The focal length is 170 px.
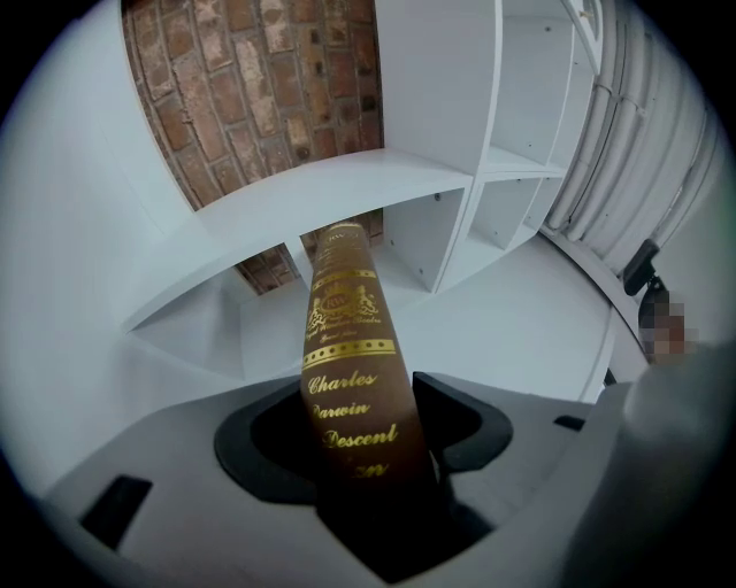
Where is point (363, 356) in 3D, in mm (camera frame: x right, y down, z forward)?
(-2, 33, 85)

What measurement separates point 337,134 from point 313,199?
218mm

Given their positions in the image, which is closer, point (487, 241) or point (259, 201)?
point (259, 201)

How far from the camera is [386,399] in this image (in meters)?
0.07

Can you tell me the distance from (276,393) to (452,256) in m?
0.33

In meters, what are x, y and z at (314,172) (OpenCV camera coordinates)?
(-0.087, -0.196, 0.248)

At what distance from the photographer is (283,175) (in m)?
0.27

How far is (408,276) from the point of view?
0.43 meters

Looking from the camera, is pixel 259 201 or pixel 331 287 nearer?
pixel 331 287

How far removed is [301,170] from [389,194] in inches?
7.95

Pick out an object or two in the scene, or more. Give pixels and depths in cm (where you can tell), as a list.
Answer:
- brick wall (230, 92)
- curved white shelves (299, 218): 16.3 cm

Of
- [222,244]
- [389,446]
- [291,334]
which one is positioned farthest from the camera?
[291,334]

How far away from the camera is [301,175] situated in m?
0.25

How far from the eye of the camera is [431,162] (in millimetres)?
234

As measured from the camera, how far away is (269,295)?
1.434 ft

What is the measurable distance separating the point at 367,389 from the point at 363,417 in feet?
0.04

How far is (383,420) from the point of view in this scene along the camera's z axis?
6.7 centimetres

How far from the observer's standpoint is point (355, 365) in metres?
0.08
